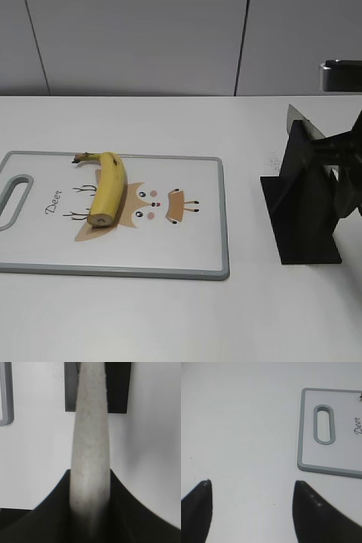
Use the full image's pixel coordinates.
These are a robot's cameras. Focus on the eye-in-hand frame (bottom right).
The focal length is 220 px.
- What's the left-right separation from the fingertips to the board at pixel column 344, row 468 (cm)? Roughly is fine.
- right 16 centimeters
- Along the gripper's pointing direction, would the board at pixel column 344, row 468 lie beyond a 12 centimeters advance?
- yes
